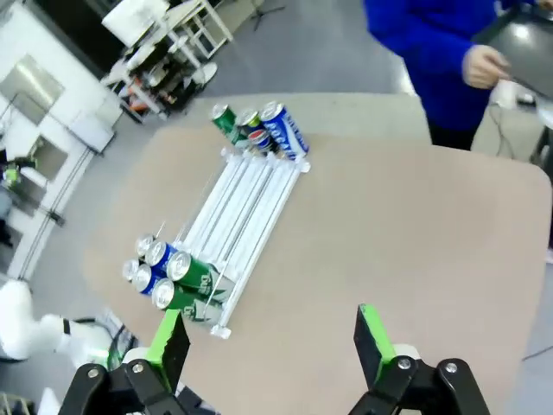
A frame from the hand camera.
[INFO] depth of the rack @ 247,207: 2.2 feet
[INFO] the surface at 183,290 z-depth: 1.6 feet
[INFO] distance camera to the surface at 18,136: 9.6 feet
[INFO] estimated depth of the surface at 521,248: 1.2 feet
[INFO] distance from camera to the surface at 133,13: 7.4 feet
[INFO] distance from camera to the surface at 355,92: 6.6 feet
